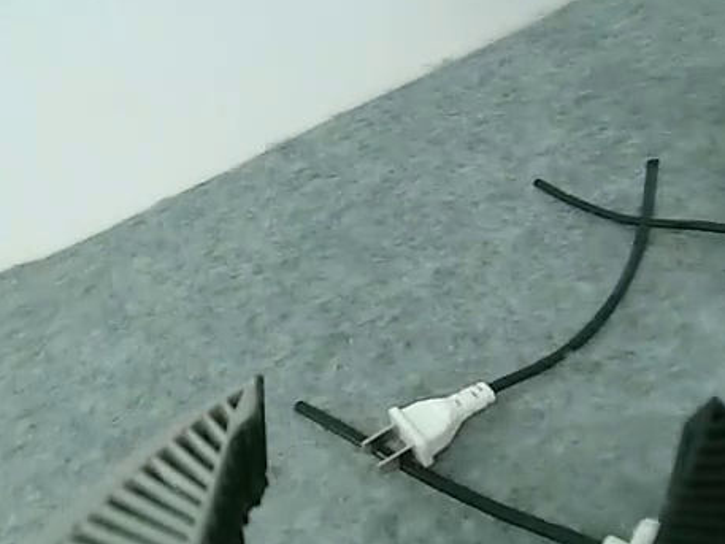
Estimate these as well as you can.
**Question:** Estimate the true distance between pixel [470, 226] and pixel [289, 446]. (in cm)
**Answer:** That's roughly 14.0 cm.

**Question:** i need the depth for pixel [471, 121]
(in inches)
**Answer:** 16.4 in, roughly.

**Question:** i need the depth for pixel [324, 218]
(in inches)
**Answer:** Approximately 15.4 in.

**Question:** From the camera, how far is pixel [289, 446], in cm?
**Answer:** About 29.0 cm from the camera.

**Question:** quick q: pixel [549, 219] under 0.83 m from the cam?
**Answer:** Yes

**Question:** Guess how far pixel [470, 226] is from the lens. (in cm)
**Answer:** Approximately 35.4 cm.

